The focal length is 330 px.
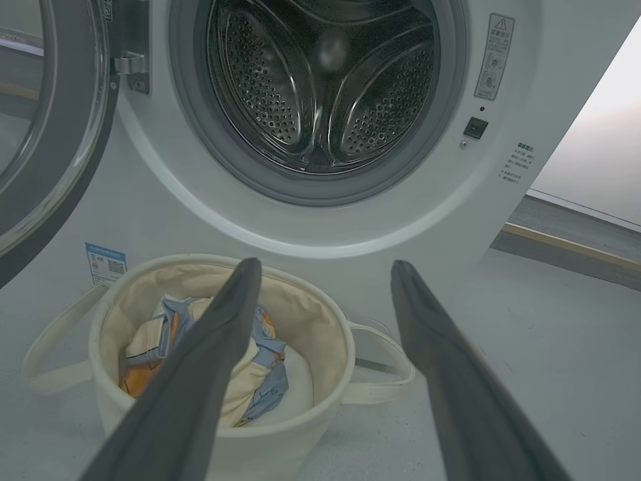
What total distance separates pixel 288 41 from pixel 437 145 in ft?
1.470

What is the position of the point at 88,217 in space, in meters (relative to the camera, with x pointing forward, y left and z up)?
(0.514, 0.355, 0.035)

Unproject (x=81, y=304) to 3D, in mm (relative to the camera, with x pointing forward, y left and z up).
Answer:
(443, 314, -84)

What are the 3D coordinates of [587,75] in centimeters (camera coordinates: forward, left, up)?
(32.6, -28.2, 17.5)

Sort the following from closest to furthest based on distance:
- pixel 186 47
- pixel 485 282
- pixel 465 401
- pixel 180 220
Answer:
pixel 465 401
pixel 186 47
pixel 180 220
pixel 485 282

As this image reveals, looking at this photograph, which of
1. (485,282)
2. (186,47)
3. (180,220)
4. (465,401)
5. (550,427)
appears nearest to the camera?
(465,401)

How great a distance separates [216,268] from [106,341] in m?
0.173

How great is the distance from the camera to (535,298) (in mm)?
1009

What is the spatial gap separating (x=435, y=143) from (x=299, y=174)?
19.2 centimetres

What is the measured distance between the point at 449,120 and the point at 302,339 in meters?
0.389

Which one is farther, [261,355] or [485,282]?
[485,282]

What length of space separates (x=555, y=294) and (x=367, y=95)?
0.895 metres

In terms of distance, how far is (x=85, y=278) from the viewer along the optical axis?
1.973 ft

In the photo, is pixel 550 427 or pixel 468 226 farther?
pixel 550 427

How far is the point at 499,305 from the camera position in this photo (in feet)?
3.079

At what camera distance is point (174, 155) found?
0.458 metres

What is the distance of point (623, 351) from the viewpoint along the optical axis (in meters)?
0.906

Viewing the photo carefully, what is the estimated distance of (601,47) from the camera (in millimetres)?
311

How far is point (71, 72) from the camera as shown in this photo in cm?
25.6

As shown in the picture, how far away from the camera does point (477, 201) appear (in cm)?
42.5

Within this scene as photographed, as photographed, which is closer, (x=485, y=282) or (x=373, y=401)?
(x=373, y=401)

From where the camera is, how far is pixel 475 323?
33.58 inches

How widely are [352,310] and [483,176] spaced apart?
0.977 ft
